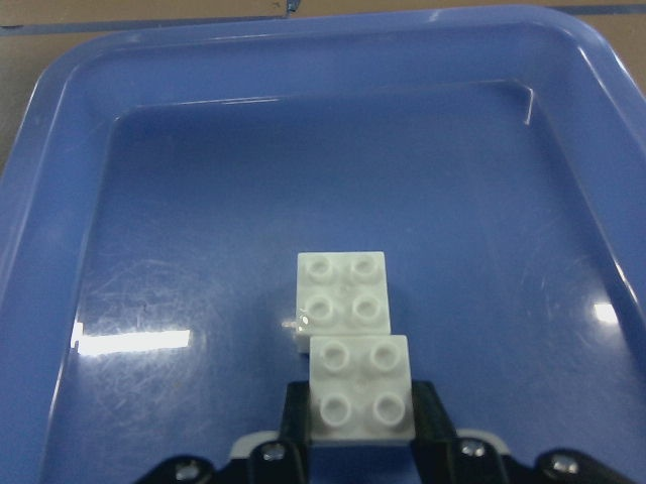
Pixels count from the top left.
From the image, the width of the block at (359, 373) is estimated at 3.1 cm.
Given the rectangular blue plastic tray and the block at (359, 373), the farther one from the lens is the rectangular blue plastic tray.
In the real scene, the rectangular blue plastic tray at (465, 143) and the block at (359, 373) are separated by 13.2 cm, point to point.
